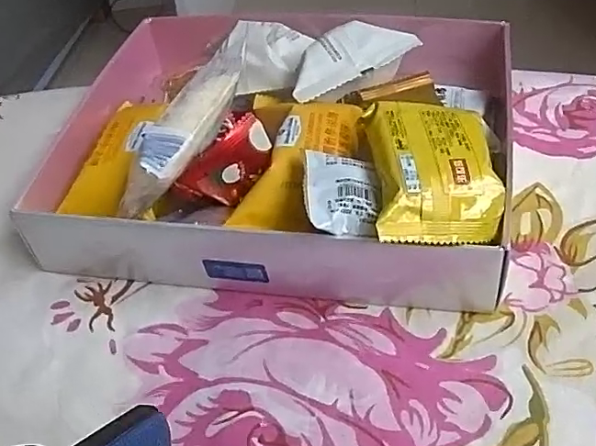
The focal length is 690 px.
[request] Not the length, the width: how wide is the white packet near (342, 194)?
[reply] ~0.032 m
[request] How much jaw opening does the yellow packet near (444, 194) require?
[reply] ~0.052 m
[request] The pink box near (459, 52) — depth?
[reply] ~0.434 m
